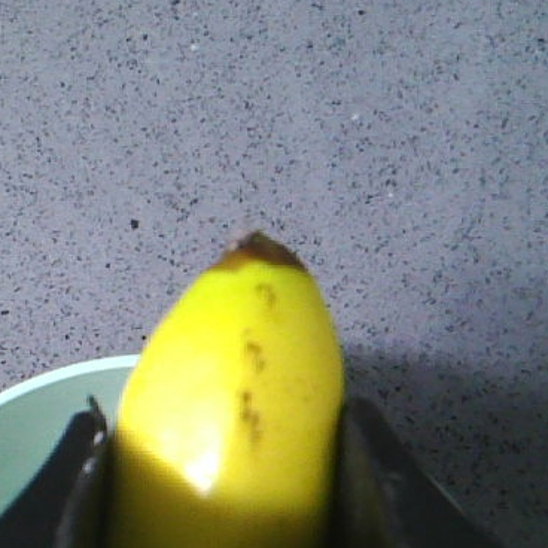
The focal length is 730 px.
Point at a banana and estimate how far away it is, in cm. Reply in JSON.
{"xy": [233, 398], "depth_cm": 9.4}
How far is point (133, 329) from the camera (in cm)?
30.9
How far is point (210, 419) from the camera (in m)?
0.09
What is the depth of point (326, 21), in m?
0.34
